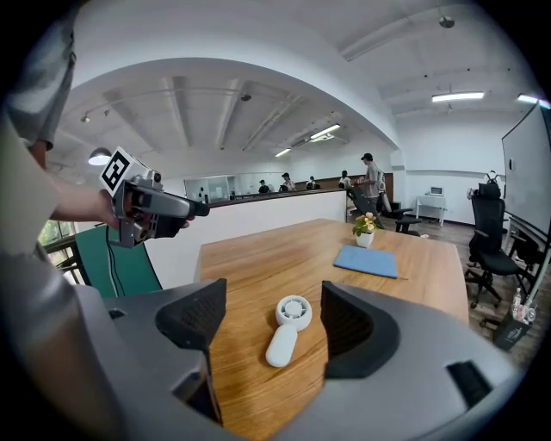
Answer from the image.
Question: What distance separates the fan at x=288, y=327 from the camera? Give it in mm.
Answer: 195 millimeters

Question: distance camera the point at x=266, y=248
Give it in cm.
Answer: 62.9 centimeters

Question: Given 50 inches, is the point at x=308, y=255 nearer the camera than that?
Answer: Yep

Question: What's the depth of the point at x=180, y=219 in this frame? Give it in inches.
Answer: 8.2 inches

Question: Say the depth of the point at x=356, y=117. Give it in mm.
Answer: 1618 millimeters

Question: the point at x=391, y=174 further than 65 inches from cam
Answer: Yep

